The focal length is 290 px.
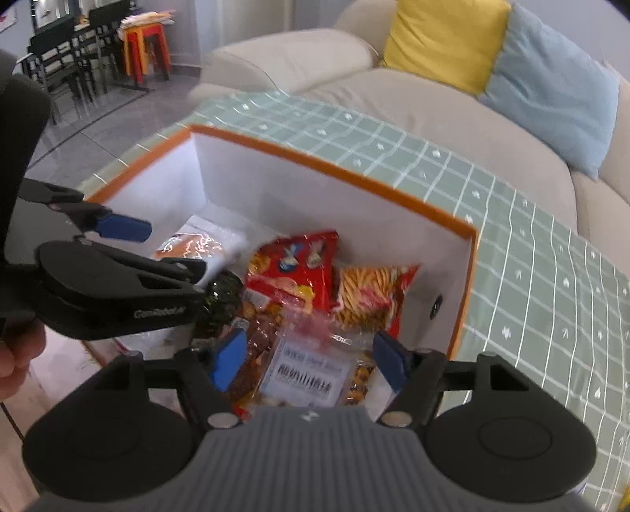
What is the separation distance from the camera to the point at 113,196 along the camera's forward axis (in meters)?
0.222

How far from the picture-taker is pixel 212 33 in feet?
5.231

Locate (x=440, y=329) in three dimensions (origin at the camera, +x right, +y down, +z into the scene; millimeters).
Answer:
(89, 44, 186)

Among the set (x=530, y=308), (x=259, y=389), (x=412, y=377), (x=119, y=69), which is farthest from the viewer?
(x=119, y=69)

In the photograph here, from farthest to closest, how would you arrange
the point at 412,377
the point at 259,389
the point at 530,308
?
the point at 530,308
the point at 259,389
the point at 412,377

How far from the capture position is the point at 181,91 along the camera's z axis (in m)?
1.630

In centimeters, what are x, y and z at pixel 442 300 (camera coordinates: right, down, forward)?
(10.7, 2.8, 22.3)

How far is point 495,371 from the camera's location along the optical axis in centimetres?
7.4

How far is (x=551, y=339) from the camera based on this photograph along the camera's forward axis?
266 mm

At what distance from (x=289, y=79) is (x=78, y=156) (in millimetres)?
1395

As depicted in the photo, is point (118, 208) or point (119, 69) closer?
point (118, 208)

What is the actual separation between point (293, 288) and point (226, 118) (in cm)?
43.0

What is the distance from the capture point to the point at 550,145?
1.901 feet

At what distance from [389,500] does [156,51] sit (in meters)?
2.647

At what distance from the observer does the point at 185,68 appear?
1780 millimetres

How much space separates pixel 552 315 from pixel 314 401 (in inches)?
13.07

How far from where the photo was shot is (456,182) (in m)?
0.431

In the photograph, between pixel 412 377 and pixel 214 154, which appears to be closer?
pixel 412 377

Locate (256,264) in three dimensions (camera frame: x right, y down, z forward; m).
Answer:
(-0.052, -0.001, 0.276)

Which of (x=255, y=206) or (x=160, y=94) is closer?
(x=255, y=206)

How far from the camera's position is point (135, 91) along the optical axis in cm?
171.1

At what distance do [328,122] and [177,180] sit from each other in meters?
0.340

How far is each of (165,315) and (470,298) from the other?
0.306 metres
